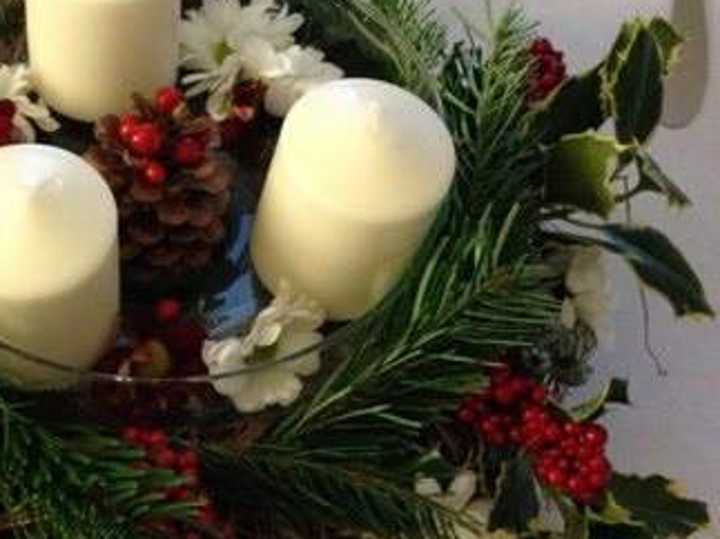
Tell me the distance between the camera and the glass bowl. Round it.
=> 92 centimeters
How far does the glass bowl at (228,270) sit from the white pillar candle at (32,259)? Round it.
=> 14 centimeters
